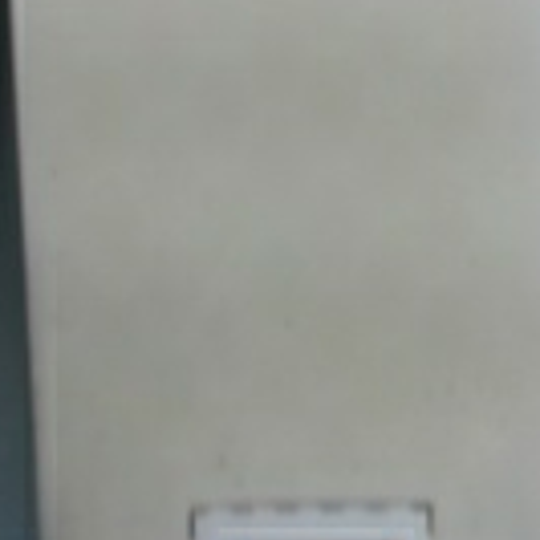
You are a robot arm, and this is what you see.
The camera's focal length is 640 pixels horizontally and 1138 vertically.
the point at (x=6, y=314) compared to the point at (x=286, y=192), nearer ... the point at (x=286, y=192)
sensor-to-point at (x=270, y=468) distance ... 7.0 centimeters
range to the point at (x=229, y=513) ... 7.0 centimeters
camera depth of the point at (x=367, y=282) ... 6.8 centimeters
depth at the point at (x=347, y=306) ... 6.8 centimeters
the point at (x=363, y=436) camera range ... 7.0 centimeters
